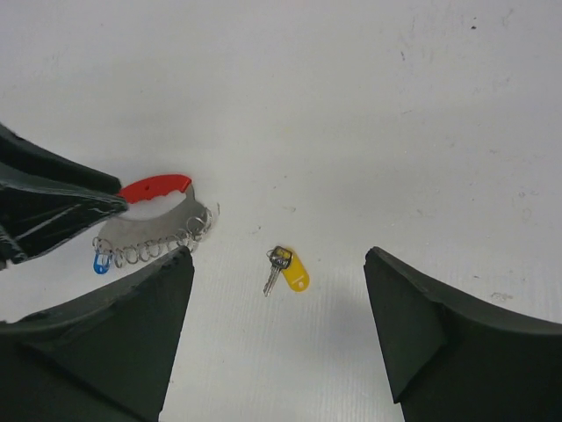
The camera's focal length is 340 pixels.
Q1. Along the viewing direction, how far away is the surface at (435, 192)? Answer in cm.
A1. 32.7 centimeters

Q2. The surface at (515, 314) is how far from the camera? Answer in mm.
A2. 81 millimeters

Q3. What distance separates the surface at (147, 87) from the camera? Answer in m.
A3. 0.473 meters

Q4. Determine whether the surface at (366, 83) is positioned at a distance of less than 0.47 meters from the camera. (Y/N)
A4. Y

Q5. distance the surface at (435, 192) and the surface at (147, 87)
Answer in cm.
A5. 39.7 centimeters

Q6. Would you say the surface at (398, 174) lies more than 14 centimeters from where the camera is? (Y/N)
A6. Y

